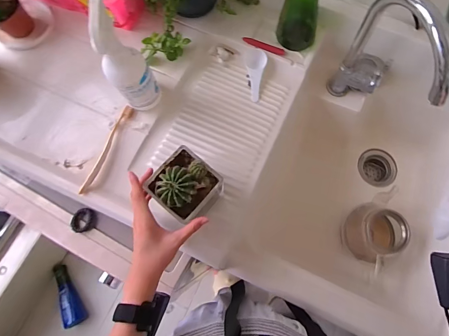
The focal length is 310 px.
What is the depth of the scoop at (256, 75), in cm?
67.6
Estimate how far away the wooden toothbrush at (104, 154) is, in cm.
59.8
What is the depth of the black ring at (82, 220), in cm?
63.7
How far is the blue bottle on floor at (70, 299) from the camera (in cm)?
135.0
